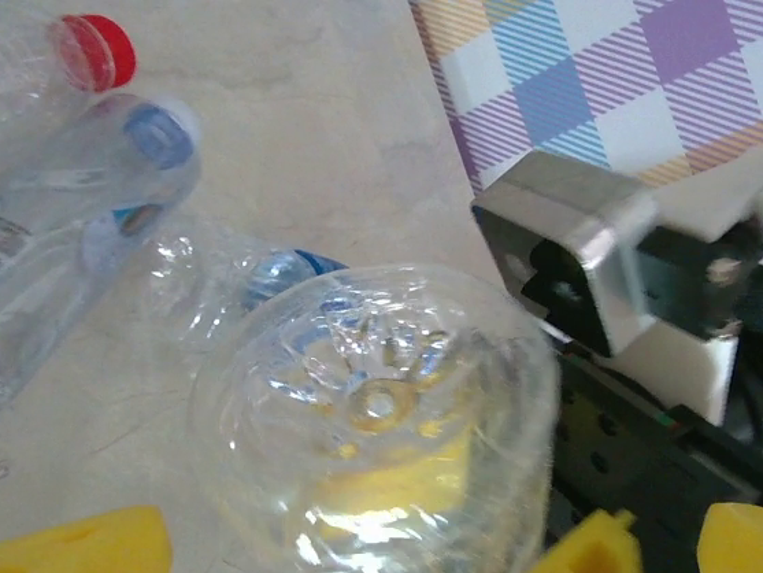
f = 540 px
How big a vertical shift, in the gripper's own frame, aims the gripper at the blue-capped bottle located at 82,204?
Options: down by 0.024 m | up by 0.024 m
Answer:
up by 0.024 m
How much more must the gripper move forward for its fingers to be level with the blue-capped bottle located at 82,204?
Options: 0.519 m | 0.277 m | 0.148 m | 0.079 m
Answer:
0.148 m
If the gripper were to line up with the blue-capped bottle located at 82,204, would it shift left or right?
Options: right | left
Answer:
left
